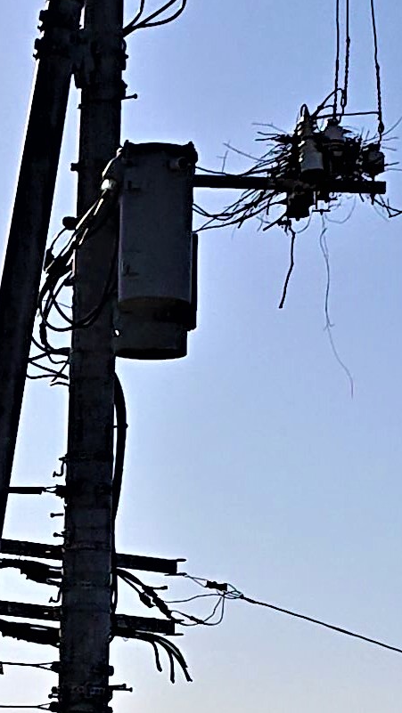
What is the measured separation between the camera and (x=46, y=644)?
1026 centimetres

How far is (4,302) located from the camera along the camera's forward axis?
10.1m

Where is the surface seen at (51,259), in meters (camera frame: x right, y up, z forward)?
(-0.86, 0.56, 10.33)

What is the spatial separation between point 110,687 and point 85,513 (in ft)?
3.07

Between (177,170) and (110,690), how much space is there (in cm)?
279

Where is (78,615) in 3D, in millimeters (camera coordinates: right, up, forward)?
(-636, -1352, 9250)

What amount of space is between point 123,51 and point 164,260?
5.06ft

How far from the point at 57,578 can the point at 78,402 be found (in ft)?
4.60

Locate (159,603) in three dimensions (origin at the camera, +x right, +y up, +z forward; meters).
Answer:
(-0.25, -1.50, 10.84)

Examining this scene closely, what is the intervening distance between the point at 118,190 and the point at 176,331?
0.82 metres

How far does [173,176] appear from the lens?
31.6 ft

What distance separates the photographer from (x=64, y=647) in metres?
9.24

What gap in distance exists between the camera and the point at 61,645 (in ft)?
30.4

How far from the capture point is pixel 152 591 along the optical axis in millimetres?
10817

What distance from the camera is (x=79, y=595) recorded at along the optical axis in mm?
9281

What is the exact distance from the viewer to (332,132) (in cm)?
1071

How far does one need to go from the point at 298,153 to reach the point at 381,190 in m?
0.54

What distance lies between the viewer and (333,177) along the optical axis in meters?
10.7
